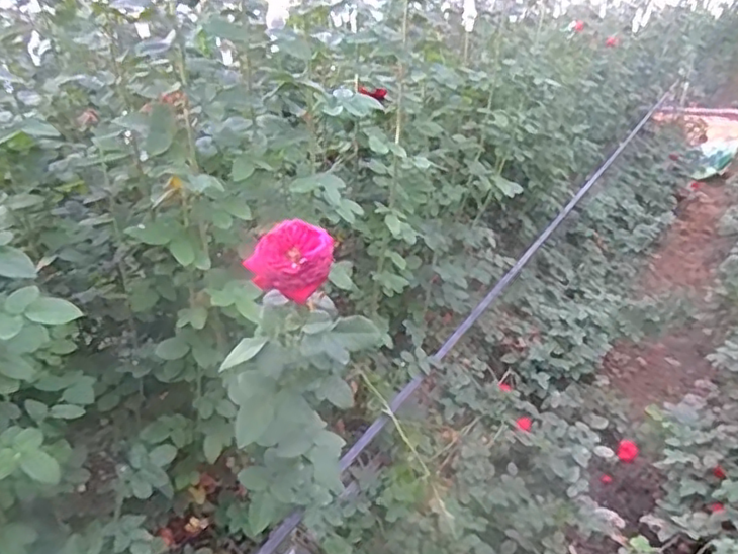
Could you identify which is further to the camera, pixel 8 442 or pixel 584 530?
pixel 584 530

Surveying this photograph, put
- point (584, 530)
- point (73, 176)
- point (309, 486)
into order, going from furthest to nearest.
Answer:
point (584, 530) → point (73, 176) → point (309, 486)

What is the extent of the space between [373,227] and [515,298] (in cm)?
92.8

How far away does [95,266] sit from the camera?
46.70 inches

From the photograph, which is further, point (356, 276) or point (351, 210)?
point (356, 276)

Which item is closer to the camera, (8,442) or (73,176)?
(8,442)

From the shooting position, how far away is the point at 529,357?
6.850 ft

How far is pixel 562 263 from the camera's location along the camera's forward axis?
2689 millimetres

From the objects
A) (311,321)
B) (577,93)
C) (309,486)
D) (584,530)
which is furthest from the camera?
(577,93)

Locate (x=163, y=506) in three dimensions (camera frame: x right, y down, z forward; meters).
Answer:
(-0.385, 0.430, 1.176)

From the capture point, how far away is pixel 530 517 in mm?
1571

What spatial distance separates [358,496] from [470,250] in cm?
91.1

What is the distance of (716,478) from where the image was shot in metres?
1.644

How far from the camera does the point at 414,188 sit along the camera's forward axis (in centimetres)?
162.7

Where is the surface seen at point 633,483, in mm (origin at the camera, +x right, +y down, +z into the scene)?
(850, 665, 2022)

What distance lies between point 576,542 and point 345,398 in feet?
4.376

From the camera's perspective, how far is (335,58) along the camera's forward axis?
1.526 m

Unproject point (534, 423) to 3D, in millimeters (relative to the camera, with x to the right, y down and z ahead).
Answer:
(508, 449, 1930)

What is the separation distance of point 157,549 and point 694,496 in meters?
1.361

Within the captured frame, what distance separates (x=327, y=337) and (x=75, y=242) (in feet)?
2.202

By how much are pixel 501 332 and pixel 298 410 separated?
1.469 m

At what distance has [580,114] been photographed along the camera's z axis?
2.484 metres

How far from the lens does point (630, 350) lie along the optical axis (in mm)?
2738
